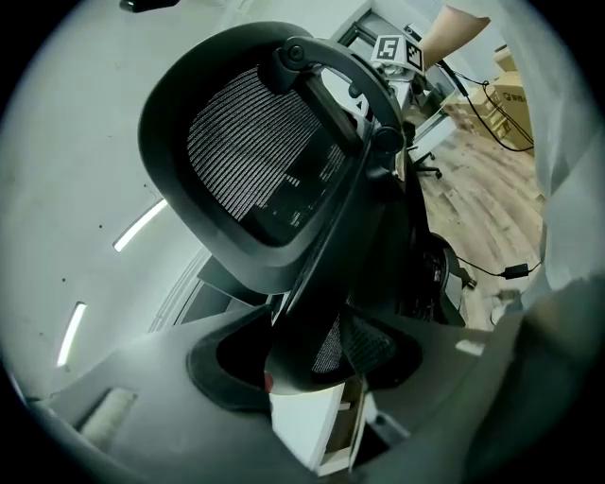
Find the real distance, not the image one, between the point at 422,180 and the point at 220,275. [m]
1.875
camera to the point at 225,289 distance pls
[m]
0.500
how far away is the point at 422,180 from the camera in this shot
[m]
1.178
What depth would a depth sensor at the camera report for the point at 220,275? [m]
0.524
